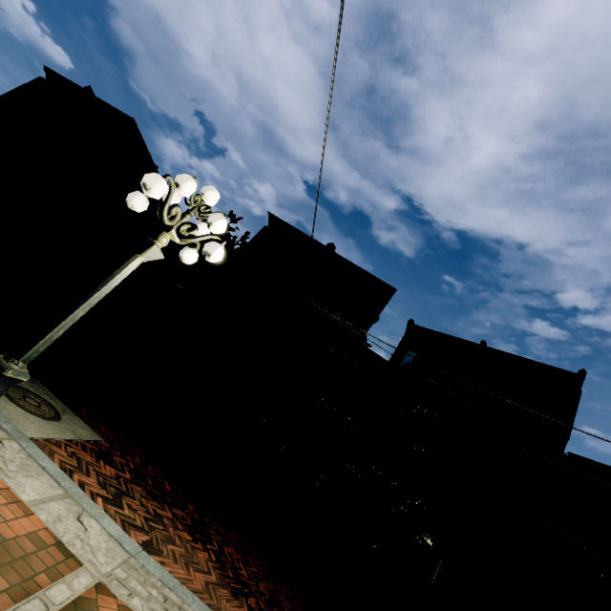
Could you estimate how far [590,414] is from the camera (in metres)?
68.4

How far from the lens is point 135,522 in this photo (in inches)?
164

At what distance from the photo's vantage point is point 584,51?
7575 centimetres

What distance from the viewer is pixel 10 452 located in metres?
3.38

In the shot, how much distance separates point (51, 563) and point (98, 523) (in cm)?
89

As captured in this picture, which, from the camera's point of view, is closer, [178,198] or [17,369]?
[17,369]

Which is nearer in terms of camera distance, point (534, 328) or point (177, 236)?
point (177, 236)

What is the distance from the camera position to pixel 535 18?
79.0 m

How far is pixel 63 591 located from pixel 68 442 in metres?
3.22

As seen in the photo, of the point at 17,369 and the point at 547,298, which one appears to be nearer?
the point at 17,369

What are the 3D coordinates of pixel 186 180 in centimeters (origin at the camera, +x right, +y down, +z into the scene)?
(-133, -139, 341)

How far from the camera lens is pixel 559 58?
257ft

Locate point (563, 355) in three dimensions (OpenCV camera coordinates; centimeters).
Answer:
(6261, 1215, 7406)

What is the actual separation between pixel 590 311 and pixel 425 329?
79.1 metres

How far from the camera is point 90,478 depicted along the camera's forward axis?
4.37m

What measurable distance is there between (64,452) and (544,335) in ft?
317

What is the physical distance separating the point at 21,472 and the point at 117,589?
5.27 ft

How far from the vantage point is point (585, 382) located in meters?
70.8

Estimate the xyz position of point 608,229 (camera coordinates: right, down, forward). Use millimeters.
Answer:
(73918, -18509, 74500)

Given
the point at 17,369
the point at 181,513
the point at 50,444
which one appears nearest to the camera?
the point at 17,369

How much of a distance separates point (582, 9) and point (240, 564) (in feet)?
408

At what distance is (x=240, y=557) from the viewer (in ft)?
18.3

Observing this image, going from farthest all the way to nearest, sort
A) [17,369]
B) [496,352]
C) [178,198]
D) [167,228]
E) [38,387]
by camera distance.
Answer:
[496,352], [38,387], [178,198], [167,228], [17,369]
